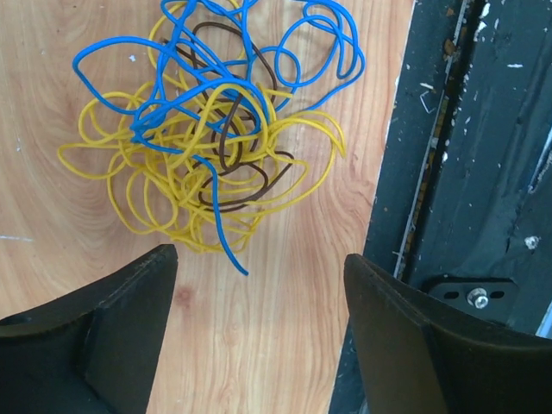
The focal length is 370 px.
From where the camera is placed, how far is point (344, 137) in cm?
21.3

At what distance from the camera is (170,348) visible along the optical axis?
0.828ft

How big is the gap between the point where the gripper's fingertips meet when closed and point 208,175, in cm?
6.1

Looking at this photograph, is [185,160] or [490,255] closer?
[185,160]

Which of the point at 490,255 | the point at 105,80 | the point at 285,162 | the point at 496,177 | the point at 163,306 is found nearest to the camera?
the point at 163,306

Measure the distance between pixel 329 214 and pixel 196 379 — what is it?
156mm

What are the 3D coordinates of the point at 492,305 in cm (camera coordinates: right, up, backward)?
(15.7, -7.2, -27.4)

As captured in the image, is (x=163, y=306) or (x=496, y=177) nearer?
(x=163, y=306)

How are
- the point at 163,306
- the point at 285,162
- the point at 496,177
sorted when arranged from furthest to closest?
the point at 496,177
the point at 285,162
the point at 163,306

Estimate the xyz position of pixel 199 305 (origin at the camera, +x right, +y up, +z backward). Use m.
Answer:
(-0.050, -0.065, -0.242)

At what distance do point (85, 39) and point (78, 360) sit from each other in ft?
0.521

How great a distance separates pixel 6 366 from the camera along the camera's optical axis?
5.0cm

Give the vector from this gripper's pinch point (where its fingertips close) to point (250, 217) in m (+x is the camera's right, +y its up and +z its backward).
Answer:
(-0.009, 0.014, -0.074)

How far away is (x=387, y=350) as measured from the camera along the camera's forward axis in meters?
0.097

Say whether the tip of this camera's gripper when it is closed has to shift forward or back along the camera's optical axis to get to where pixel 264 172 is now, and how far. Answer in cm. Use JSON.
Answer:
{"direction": "forward", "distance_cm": 6.0}

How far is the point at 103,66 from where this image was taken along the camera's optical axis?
0.178m

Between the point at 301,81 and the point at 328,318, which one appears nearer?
the point at 301,81

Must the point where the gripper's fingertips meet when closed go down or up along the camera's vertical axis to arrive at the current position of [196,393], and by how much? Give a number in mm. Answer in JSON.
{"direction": "down", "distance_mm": 119}

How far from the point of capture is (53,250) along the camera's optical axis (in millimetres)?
211

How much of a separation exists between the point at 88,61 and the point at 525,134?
9.77 inches

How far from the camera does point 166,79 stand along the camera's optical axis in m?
0.183

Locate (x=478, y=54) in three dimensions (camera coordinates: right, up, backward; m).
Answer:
(0.110, 0.083, -0.207)

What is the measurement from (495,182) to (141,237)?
222 millimetres

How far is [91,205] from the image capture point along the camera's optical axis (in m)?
0.204

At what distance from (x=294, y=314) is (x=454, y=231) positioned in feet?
0.395

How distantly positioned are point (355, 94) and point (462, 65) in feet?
0.214

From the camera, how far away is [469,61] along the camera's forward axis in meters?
0.209
